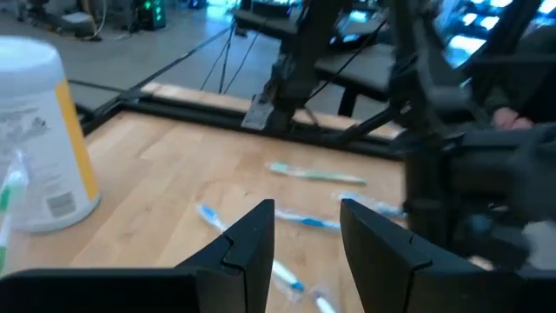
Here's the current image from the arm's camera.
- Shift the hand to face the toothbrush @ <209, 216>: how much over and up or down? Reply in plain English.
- The offset is 114 millimetres to the left and 163 millimetres down.
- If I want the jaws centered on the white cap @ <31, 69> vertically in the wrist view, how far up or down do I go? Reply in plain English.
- You need 45 millimetres up.
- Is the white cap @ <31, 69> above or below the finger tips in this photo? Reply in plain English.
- In the photo, the white cap @ <31, 69> is above the finger tips.
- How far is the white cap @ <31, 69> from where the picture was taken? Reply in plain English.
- It's 270 millimetres away.
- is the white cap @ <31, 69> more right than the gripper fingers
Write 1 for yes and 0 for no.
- 0
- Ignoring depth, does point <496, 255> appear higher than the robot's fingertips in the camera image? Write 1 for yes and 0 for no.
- 0.
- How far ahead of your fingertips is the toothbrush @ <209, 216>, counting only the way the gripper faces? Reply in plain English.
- Approx. 261 millimetres.
